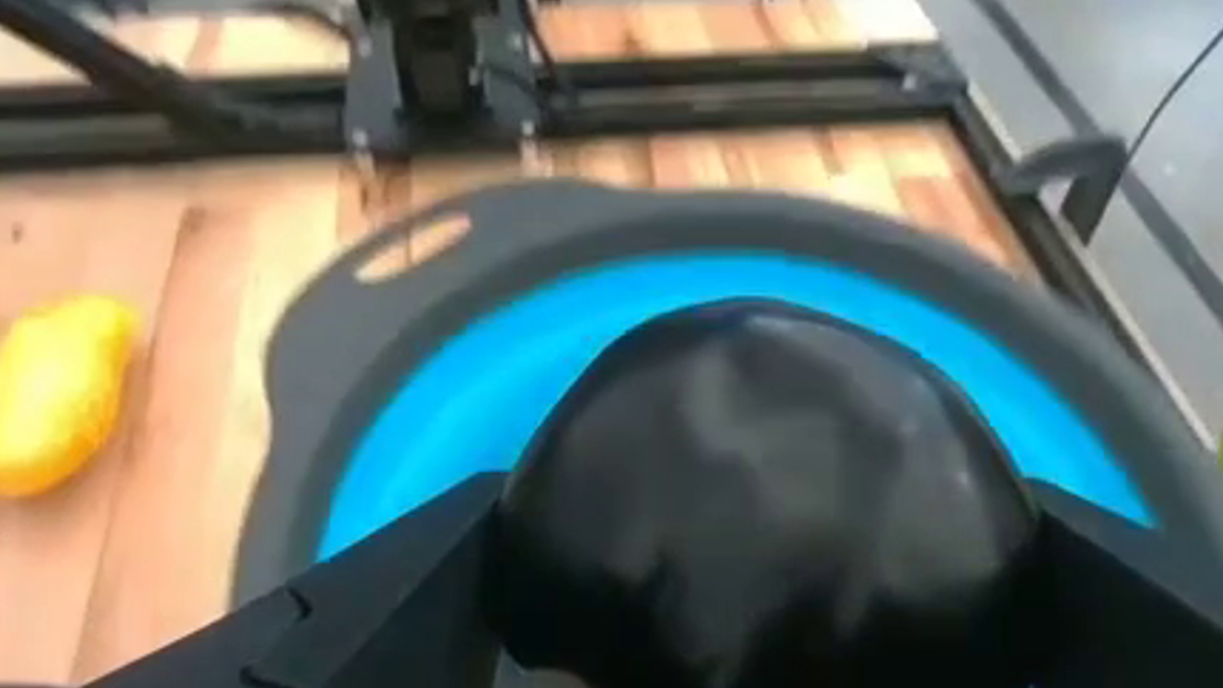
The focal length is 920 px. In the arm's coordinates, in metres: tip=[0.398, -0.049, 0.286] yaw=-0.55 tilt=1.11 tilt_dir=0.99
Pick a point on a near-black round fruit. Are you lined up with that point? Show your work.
Near-black round fruit: pixel (763, 544)
Where the gripper would land if lowered vertically: (774, 509)
Error right in the image ≈ -0.005 m
Error up in the image ≈ -0.018 m
Image right, in the arm's axes = (cos(yaw), sin(yaw)) = (cos(-0.55), sin(-0.55)) = (0.853, -0.523)
Image up, in the arm's axes = (-sin(yaw), cos(yaw)) = (0.523, 0.853)
Move = error right × image right + error up × image up = -0.005 × (0.853, -0.523) + (-0.018) × (0.523, 0.853) = (-0.014, -0.013) m
New position = tip + move = (0.398, -0.049) + (-0.014, -0.013) = (0.384, -0.062) m
Distance to move = √((-0.014)² + (-0.013)²) = 0.019 m
Lined up (within 0.02 m)? 0.019 < 0.02, so yes
